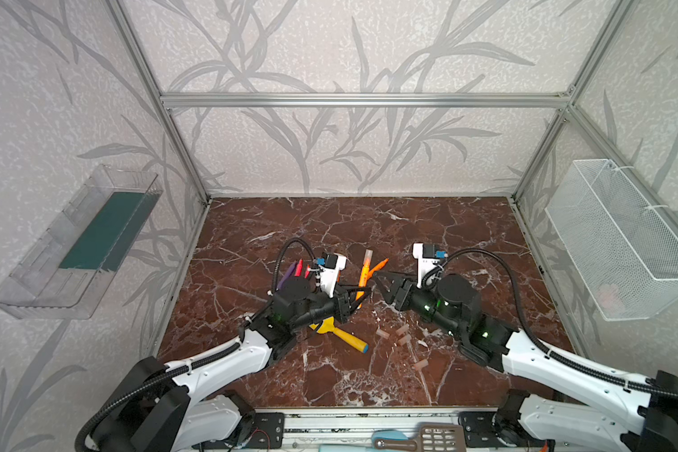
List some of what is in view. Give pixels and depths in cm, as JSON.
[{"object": "aluminium front rail", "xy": [420, 442], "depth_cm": 72.1}, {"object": "brown slotted spatula", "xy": [440, 446], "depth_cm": 74.0}]
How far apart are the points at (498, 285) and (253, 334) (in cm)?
74.7
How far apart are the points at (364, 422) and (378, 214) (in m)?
0.653
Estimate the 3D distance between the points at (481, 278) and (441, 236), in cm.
18.8
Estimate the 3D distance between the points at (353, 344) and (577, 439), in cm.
48.4
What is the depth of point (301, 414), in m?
0.789
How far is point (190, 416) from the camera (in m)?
0.522
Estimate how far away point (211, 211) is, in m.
1.196
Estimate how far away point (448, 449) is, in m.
0.729
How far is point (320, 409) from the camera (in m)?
0.795
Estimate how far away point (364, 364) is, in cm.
85.3
